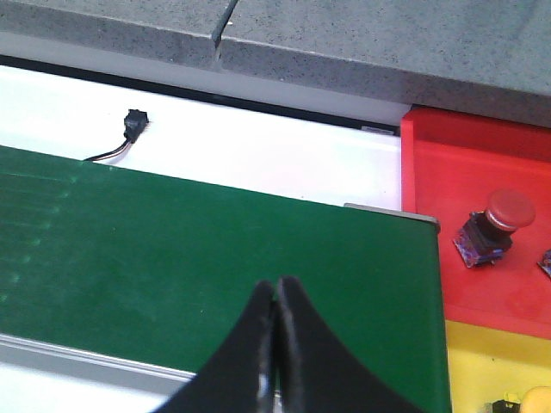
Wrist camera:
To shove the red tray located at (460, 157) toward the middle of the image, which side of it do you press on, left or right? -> right
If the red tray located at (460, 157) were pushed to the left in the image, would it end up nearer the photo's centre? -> yes
